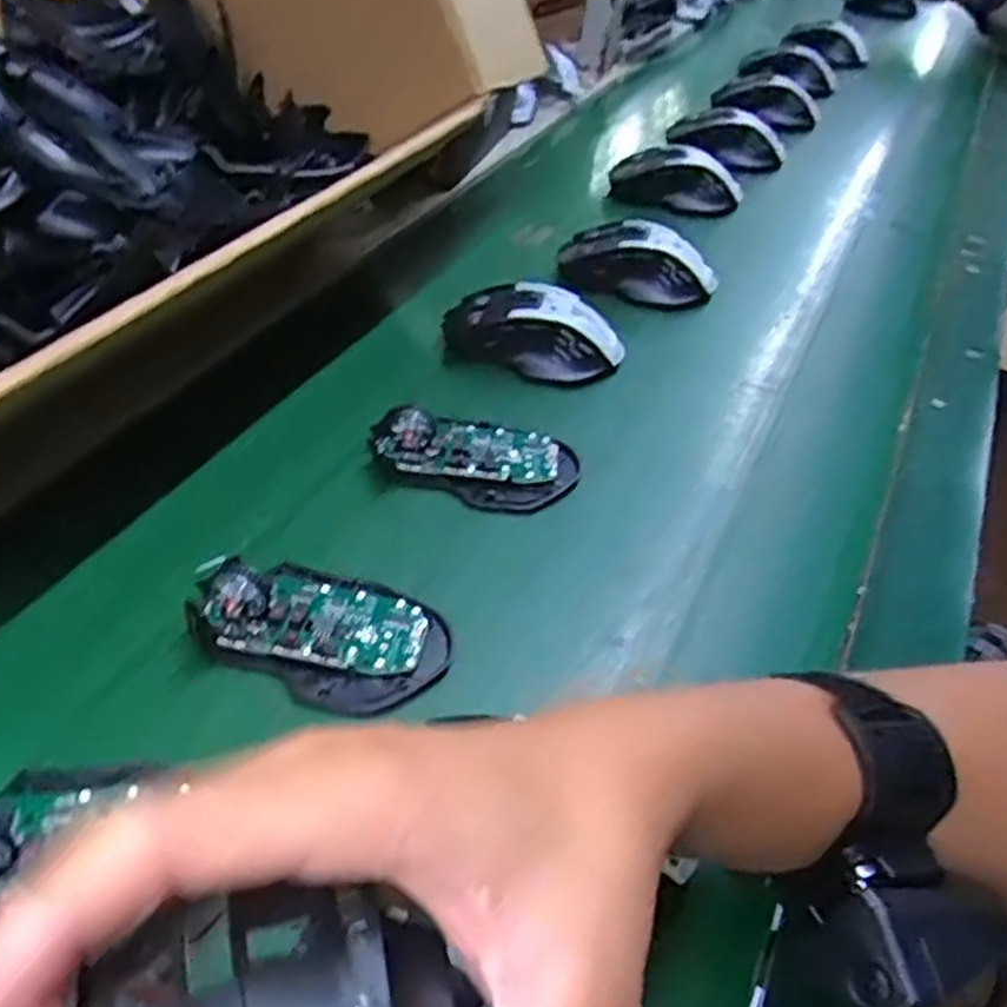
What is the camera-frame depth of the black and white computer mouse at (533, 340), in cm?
56.4
